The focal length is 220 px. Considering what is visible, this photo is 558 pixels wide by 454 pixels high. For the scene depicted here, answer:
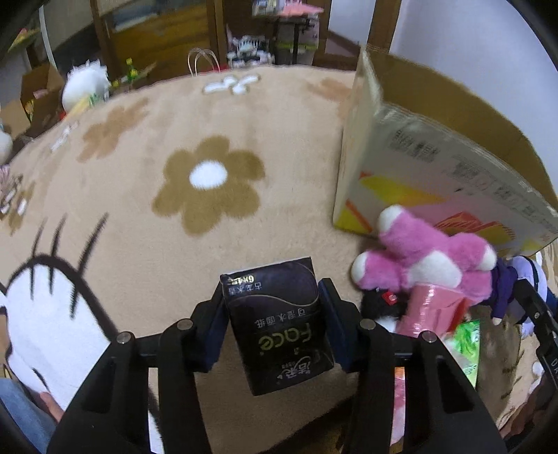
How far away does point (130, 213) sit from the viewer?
17.5 centimetres

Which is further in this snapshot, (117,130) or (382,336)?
(117,130)

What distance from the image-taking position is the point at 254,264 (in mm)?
155

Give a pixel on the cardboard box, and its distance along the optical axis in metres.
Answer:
(436, 167), 0.084 metres

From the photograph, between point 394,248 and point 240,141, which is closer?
point 394,248

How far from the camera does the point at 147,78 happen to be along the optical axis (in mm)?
699

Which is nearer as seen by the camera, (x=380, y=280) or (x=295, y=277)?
(x=295, y=277)

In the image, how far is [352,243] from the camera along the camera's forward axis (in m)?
0.164

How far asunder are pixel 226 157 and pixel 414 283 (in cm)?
20.0

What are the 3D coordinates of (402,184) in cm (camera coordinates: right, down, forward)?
(7.1, -2.4, 10.4)

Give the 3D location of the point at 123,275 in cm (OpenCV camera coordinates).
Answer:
(-13.0, 4.0, 14.7)

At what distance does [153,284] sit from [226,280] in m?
0.094

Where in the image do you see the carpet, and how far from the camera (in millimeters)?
(146,195), 185 millimeters

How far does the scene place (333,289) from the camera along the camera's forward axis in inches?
3.98

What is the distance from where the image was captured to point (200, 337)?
7.0 cm

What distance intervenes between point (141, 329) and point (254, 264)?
4.18 inches

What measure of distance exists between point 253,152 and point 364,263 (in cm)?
15.0

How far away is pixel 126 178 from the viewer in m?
0.196

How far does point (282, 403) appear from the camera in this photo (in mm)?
111
